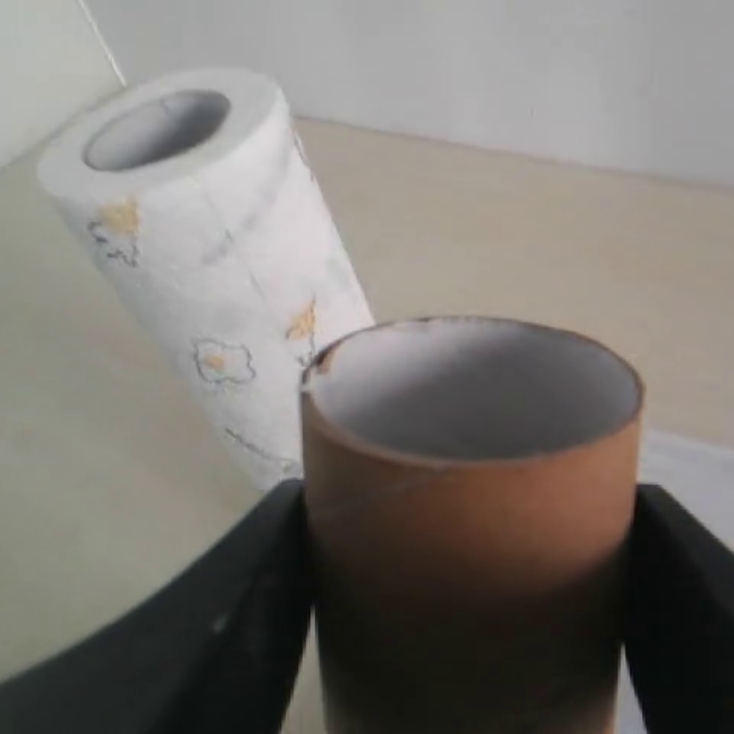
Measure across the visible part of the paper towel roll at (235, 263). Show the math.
Real span: about 7.6 cm
Opposite edges: (146, 327), (323, 201)
Span in the image = sqrt((323 - 146)^2 + (327 - 201)^2) = 217 px
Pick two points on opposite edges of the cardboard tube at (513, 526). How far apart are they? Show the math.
Real span: about 4.2 cm
Opposite edges: (311, 526), (627, 526)
Span in the image = 627 - 311 = 316 px
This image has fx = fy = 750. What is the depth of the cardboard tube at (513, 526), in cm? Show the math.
Depth = focal length * real span / span in the image = 750 * 4.2 / 316 = 10.0 cm
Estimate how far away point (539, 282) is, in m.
0.532
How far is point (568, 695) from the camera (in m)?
0.102
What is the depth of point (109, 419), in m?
0.513
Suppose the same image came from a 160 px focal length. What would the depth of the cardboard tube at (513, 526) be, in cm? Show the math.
Depth = focal length * real span / span in the image = 160 * 4.2 / 316 = 2.1 cm
